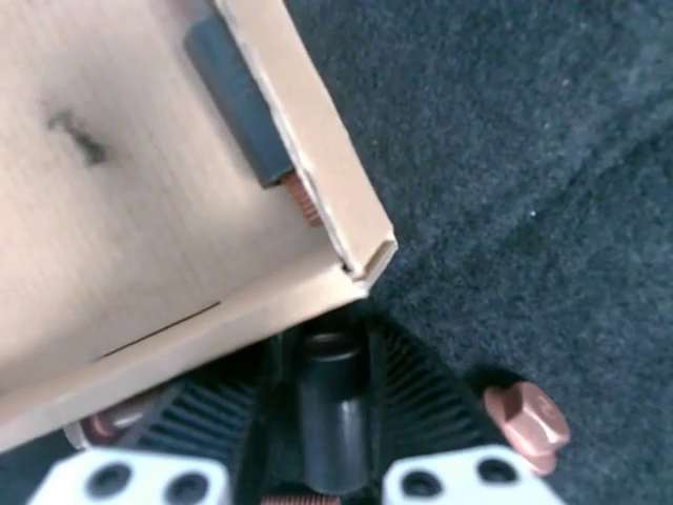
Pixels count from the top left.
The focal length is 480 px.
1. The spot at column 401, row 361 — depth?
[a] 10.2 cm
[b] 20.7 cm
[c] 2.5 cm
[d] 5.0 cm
a
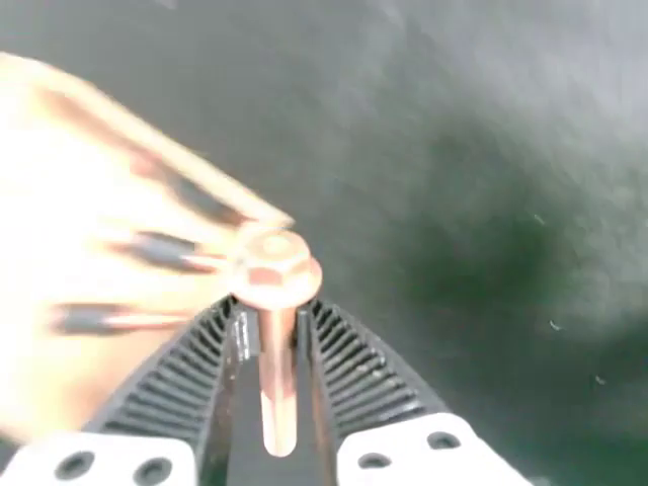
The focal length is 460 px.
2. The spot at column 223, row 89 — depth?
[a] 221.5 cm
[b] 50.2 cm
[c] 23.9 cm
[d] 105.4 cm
c
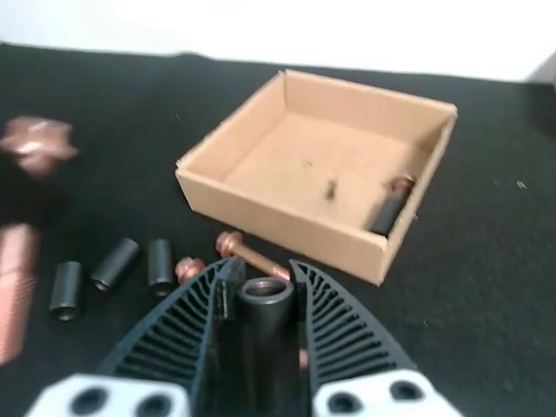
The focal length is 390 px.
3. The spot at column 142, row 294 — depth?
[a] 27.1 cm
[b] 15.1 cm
a
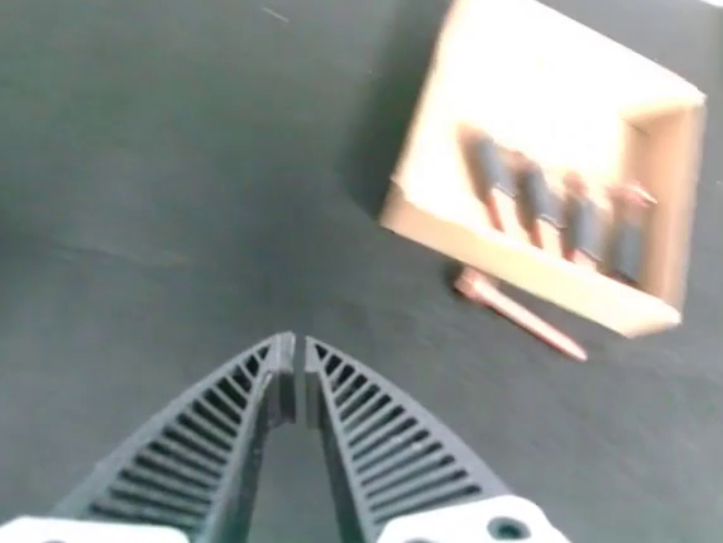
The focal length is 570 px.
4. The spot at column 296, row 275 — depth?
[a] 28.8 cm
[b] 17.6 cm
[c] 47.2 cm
a
